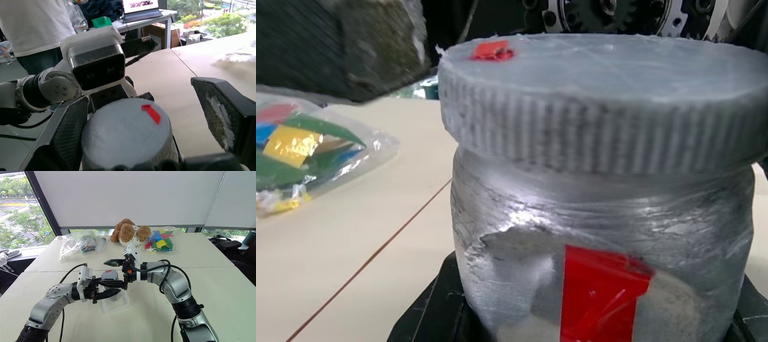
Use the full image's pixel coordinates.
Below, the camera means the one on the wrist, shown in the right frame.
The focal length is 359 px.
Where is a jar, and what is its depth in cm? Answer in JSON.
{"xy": [603, 298], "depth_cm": 5.4}
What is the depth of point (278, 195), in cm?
29.9
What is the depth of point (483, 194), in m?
0.055
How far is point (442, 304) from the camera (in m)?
0.065
